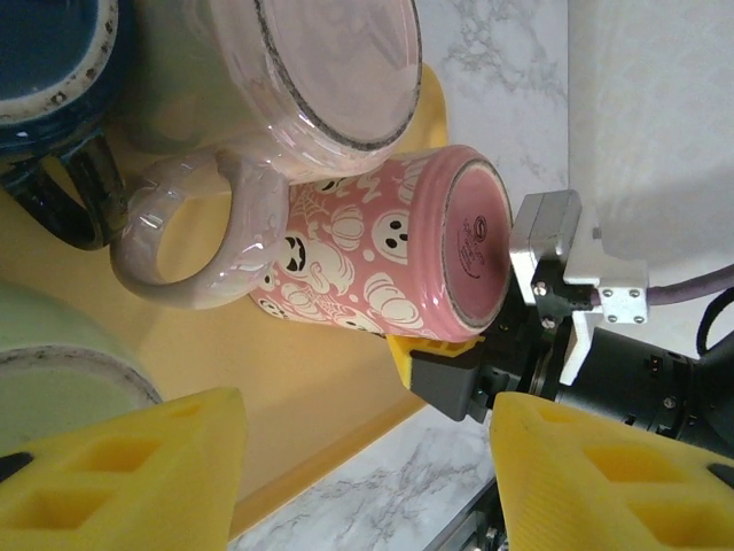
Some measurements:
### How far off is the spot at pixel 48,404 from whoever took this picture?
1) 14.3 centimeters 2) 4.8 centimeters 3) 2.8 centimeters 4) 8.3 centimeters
4)

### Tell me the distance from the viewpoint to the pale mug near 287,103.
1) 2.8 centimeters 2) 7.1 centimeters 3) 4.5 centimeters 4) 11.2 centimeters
4)

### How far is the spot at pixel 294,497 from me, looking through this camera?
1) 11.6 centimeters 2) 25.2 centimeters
2)

